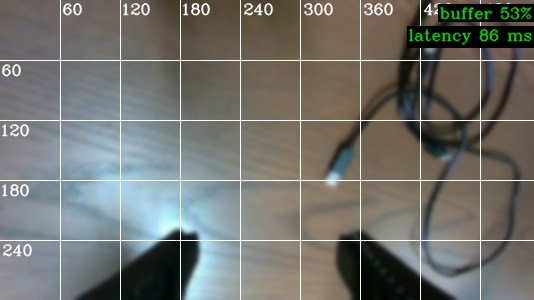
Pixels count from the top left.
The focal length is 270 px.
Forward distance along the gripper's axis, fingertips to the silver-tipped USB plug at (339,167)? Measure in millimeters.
~163 millimetres
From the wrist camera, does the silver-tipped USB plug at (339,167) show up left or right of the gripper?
Right
